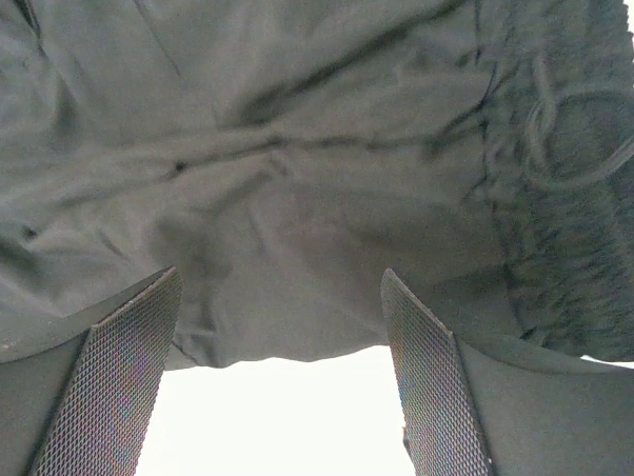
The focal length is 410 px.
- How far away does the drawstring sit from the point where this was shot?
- 16.8 cm
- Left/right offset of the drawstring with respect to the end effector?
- right by 11.0 cm
